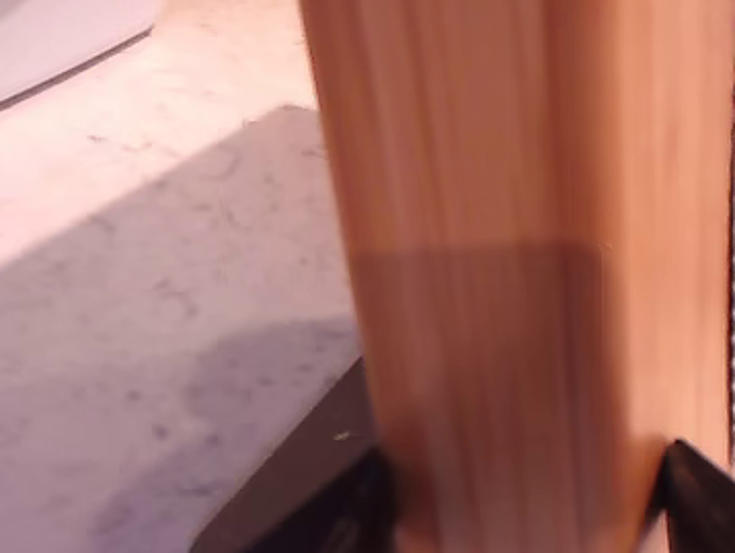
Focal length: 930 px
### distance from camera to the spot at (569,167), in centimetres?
8.3 centimetres.

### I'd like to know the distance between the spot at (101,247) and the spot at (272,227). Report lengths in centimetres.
5.5 centimetres.

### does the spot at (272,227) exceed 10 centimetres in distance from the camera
Yes.

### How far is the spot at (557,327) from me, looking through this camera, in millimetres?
91 millimetres.

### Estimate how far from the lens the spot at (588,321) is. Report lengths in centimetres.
9.0 centimetres.

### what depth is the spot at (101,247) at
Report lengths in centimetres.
31.0 centimetres.

